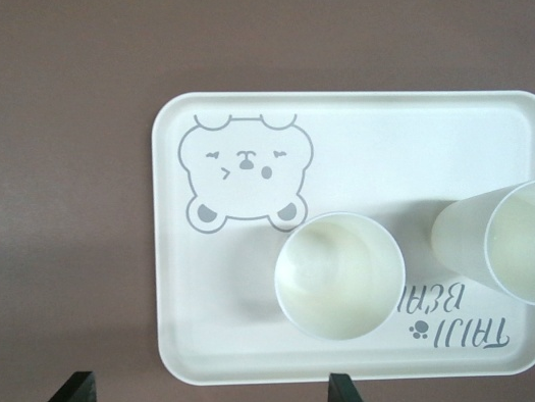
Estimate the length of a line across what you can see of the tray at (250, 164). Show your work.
Actual size ≈ 22.2 cm
Opposite edges: (353, 93), (355, 378)
Size in pixels = √((355 - 353)² + (378 - 93)²) = 285 px
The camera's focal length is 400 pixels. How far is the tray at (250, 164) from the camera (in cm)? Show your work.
Distance = focal length × actual size / size in pixels = 400 × 22.2 / 285 = 31.2 cm
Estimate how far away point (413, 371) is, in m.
0.31
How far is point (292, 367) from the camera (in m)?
0.31
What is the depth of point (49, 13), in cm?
29.5
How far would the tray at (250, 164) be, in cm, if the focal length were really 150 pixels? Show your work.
Distance = focal length × actual size / size in pixels = 150 × 22.2 / 285 = 11.7 cm
